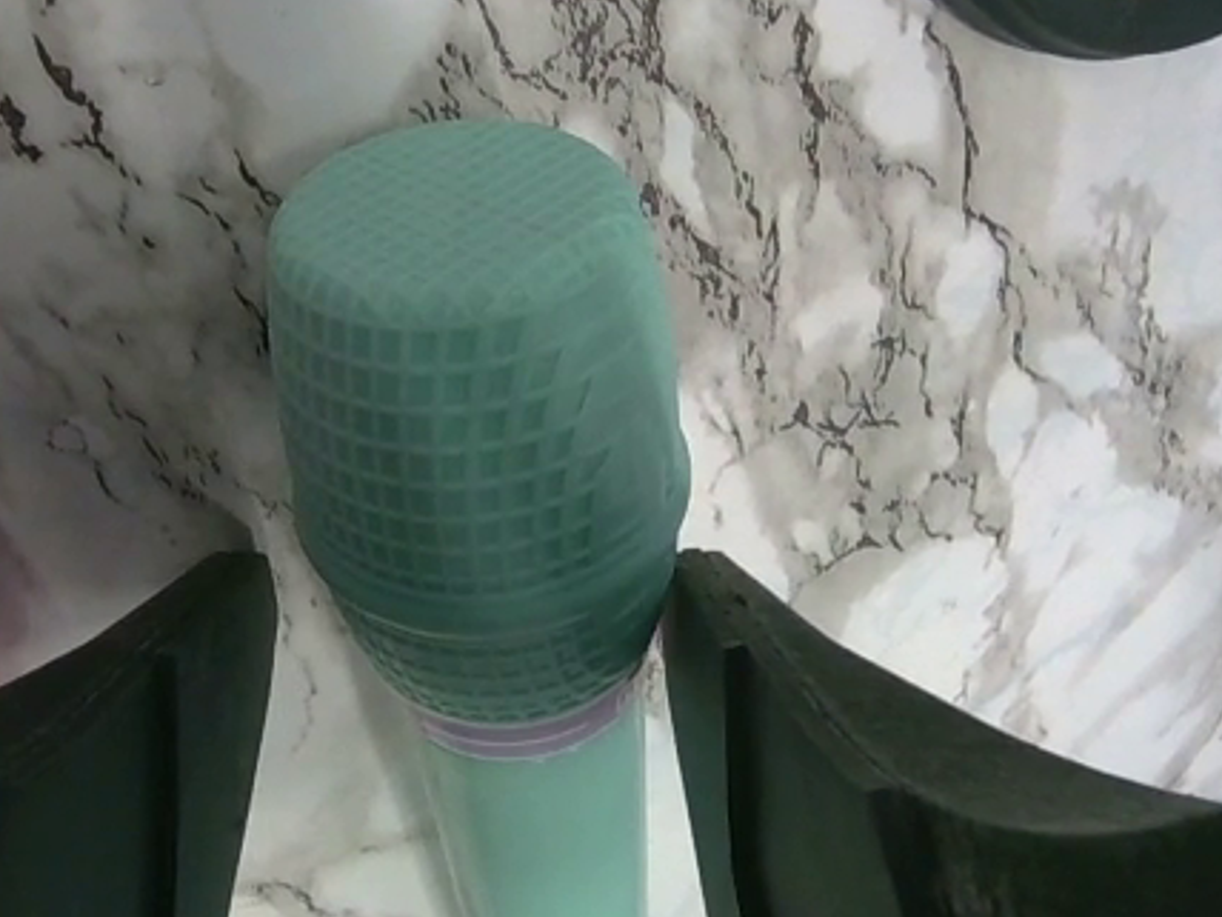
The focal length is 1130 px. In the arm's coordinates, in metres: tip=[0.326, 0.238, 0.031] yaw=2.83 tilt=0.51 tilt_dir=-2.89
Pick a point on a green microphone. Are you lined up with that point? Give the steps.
Green microphone: pixel (483, 595)
Spot straight below the gripper: (467, 574)
Offset right in the picture: about -0.010 m
Offset up in the picture: about 0.023 m
Picture right, in the arm's axes = (cos(yaw), sin(yaw)) = (cos(2.83), sin(2.83)) = (-0.952, 0.307)
Picture up, in the arm's axes = (-sin(yaw), cos(yaw)) = (-0.307, -0.952)
Move = offset right * picture right + offset up * picture up = -0.010 * (-0.952, 0.307) + 0.023 * (-0.307, -0.952) = (0.002, -0.025) m
Target = tip + move = (0.326, 0.238) + (0.002, -0.025) = (0.328, 0.213) m
Length of the move = sqrt(0.002^2 + (-0.025)^2) = 0.025 m
Lined up (within 0.02 m)? 0.025 >= 0.02, so no
